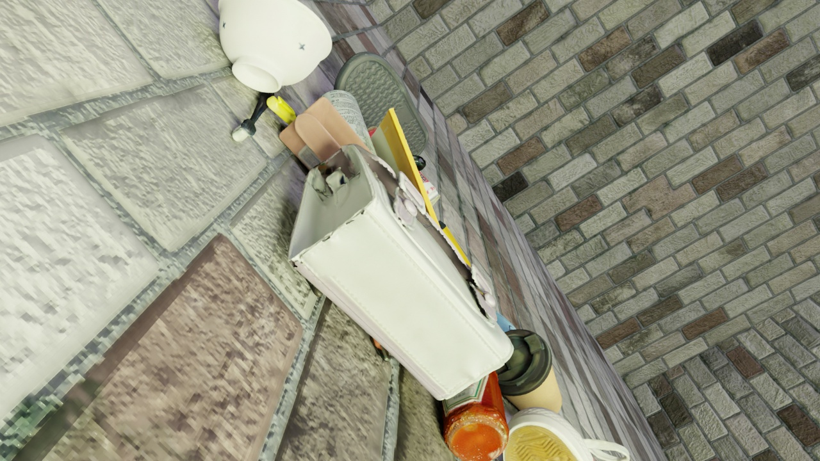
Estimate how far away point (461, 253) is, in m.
1.040
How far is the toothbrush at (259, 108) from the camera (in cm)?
57.4
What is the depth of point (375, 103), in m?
0.889
